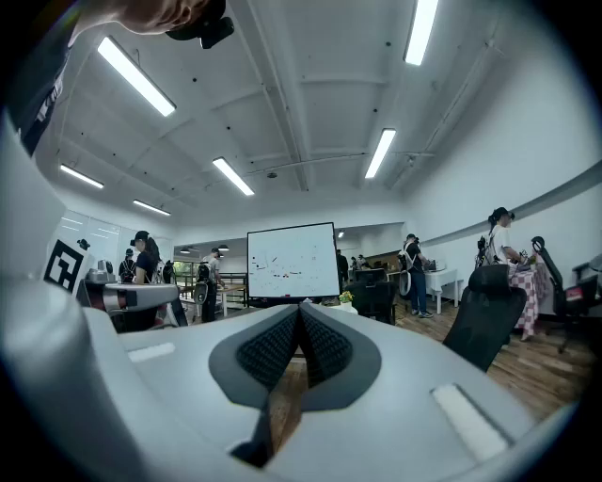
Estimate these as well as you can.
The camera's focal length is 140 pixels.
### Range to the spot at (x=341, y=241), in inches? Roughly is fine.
193 inches

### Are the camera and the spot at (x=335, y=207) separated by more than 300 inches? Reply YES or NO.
NO

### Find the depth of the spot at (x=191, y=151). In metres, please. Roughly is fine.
2.35 metres

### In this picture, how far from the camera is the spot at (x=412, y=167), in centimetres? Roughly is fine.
247 centimetres

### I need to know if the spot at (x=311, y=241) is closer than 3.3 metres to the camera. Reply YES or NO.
YES

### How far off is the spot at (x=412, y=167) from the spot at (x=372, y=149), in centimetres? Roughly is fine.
97 centimetres

